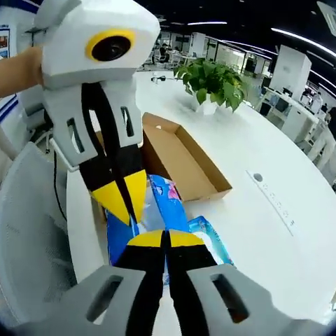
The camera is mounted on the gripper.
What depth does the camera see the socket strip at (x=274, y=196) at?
39.4 cm
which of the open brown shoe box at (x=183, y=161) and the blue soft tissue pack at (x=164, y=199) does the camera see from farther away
The open brown shoe box
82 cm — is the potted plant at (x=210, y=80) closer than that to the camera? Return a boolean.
True
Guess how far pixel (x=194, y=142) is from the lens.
45.5 cm
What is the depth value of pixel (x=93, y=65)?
6.9 cm
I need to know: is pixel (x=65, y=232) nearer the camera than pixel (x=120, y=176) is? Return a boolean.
False
